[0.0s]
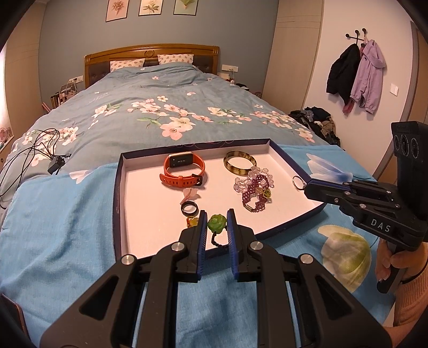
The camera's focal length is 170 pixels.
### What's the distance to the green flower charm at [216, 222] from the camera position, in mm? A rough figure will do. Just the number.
123

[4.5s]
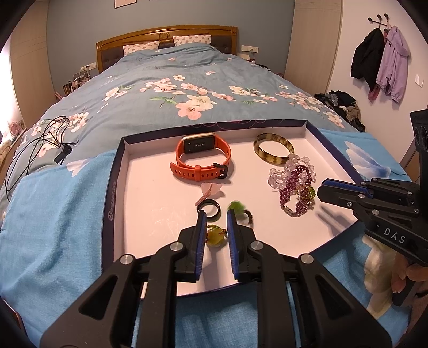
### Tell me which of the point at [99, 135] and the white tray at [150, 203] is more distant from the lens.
point at [99, 135]

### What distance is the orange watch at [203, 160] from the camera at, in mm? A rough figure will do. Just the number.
204

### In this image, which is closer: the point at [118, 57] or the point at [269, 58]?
point at [118, 57]

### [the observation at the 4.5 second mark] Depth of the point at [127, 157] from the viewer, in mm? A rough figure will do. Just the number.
194

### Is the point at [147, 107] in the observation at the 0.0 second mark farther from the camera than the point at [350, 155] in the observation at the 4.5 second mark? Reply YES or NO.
YES

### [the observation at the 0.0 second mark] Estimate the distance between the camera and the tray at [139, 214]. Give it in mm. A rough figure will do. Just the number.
193

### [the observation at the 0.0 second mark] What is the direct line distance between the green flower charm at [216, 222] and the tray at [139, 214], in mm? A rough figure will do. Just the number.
123

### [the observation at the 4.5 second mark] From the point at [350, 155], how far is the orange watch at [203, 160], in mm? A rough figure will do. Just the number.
283

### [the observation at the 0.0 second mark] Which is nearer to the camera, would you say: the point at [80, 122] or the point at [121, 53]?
point at [80, 122]

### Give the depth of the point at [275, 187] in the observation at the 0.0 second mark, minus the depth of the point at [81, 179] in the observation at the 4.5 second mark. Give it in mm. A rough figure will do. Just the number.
106

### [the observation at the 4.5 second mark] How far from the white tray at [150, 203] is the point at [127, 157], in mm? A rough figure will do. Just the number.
80

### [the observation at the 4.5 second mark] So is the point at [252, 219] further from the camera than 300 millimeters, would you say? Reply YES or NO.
NO

